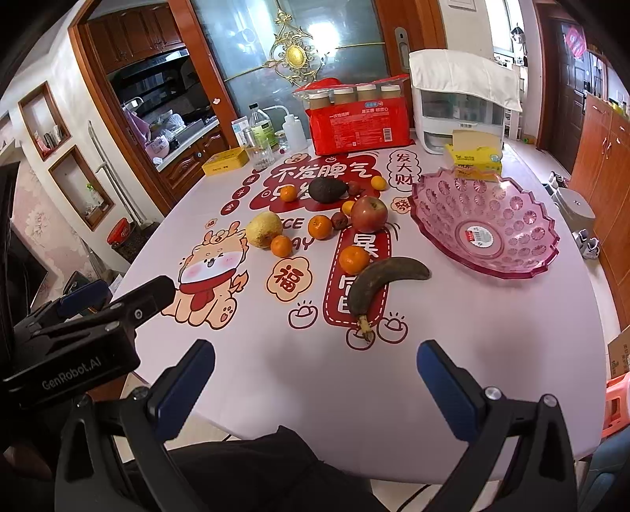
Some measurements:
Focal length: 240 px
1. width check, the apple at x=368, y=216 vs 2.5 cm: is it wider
Yes.
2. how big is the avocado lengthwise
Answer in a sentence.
I'd put the avocado at 8.2 cm.
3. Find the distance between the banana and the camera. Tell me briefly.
33.7 cm.
